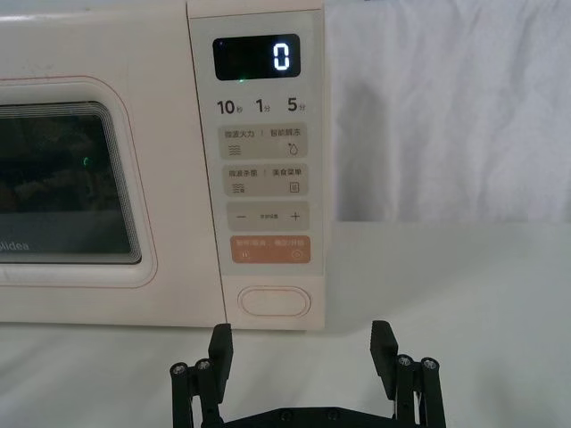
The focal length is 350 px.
1. What would the orange key at [271, 249] measure tip to tip, in centimetres?
~6cm
2. What would the button at [273, 300] measure tip to tip, in centimetres?
~6cm
3. What would the display at [257, 56] measure tip to tip, in centimetres?
~5cm
4. Which is further off, the display at [257, 56] or the button at [273, 300]?
The button
